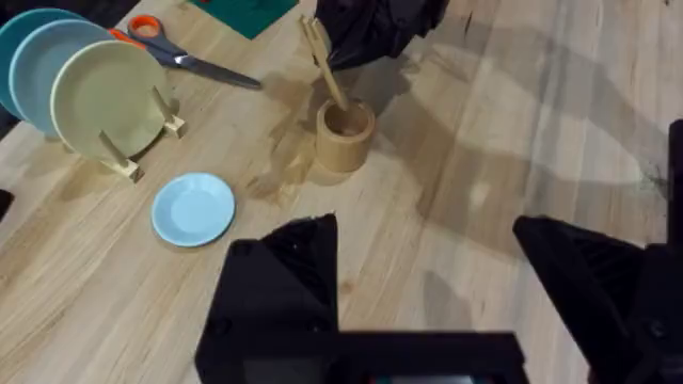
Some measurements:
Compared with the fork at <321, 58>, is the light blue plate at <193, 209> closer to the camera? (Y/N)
N
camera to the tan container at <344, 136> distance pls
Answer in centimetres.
roughly 41.4 cm
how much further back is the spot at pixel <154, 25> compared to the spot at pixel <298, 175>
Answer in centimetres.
roughly 7.2 cm
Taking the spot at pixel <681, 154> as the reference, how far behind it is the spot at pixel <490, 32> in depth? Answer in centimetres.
roughly 9.2 cm
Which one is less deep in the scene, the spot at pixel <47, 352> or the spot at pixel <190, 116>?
the spot at pixel <47, 352>
